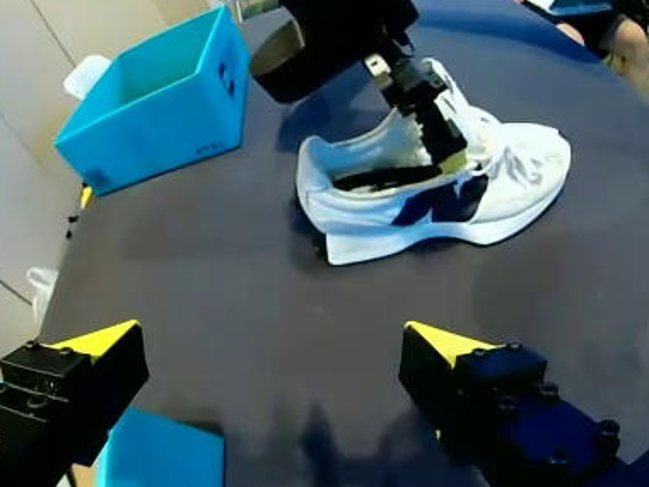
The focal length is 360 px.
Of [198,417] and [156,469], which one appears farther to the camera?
[198,417]

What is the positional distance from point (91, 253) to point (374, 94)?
51.1 centimetres

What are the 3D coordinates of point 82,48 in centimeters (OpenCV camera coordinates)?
(-168.1, -133.4, 184.1)

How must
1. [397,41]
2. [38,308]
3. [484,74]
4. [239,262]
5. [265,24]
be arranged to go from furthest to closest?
[38,308] > [265,24] > [484,74] > [239,262] > [397,41]

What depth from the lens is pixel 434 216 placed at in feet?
1.045

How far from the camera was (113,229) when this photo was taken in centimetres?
50.2

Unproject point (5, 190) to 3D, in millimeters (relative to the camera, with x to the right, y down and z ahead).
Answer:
(-1575, -203, 1269)

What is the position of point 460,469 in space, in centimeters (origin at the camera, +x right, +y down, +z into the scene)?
(11.1, 17.9, 22.9)

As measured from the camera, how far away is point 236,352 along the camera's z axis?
1.109ft

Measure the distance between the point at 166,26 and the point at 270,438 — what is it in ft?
9.554

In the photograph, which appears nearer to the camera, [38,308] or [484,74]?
[484,74]

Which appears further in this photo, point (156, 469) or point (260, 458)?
point (260, 458)

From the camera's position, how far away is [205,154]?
530 mm

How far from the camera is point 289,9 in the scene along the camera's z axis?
17.4 centimetres

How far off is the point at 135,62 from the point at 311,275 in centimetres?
71.5

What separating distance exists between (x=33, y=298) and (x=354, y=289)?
172.6 centimetres

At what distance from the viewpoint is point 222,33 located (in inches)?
22.51

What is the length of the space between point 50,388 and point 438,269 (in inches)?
12.72

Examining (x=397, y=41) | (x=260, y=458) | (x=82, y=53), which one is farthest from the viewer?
(x=82, y=53)

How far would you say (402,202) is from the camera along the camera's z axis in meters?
0.303

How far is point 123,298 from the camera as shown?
41.5cm

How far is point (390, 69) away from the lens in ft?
0.646

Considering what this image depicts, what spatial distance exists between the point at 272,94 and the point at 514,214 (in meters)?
0.245
